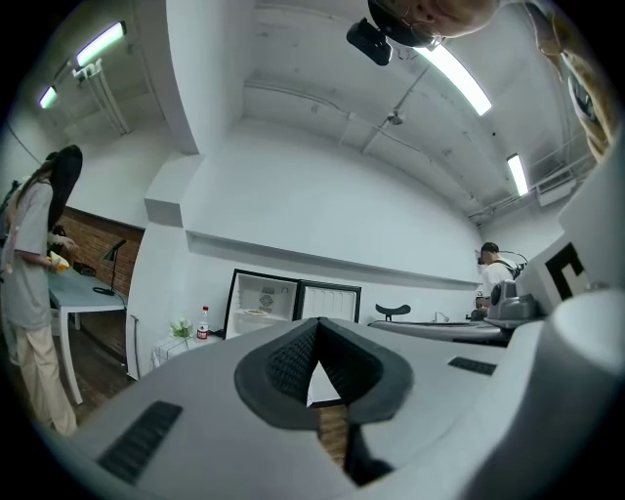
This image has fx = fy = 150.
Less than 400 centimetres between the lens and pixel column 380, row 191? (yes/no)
yes

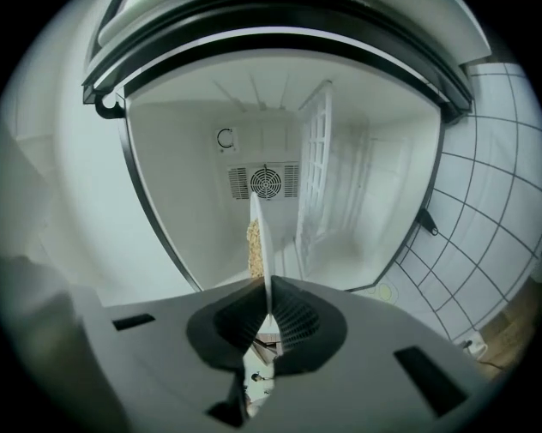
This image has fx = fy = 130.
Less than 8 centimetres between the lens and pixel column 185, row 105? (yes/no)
no

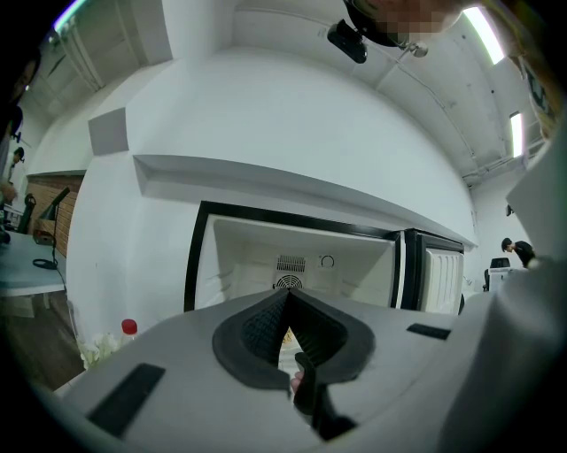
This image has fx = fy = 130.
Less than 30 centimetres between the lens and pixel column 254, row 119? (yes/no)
no

